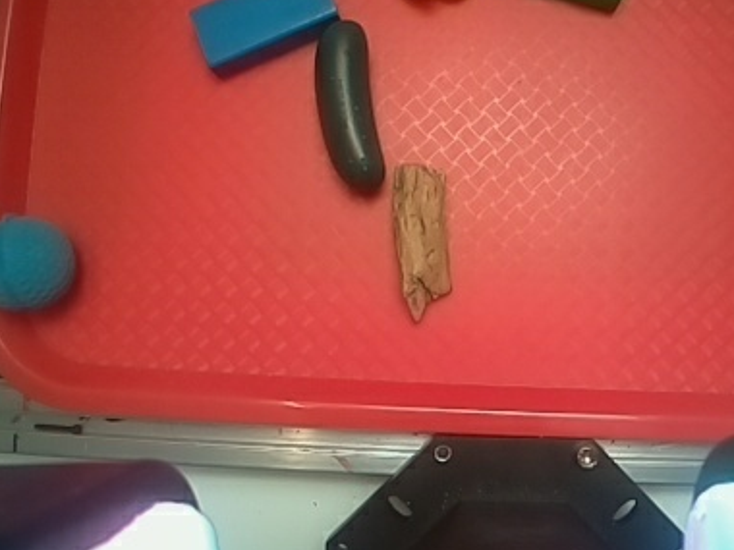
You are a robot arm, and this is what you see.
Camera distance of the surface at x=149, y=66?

31.0 cm

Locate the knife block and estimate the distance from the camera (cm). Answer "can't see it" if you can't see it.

can't see it

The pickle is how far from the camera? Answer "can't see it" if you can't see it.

28.0 cm

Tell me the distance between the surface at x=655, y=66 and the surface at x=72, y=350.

30.5 cm

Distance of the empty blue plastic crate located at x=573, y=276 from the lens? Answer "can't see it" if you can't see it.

can't see it

